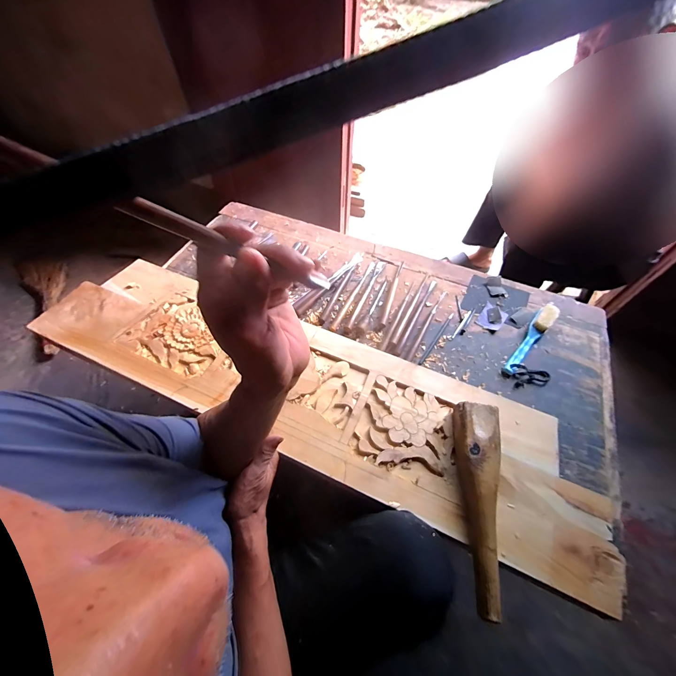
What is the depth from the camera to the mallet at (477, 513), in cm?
44.8
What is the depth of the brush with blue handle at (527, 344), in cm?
68.4
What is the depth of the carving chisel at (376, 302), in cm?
73.6
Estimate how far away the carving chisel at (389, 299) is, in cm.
76.8
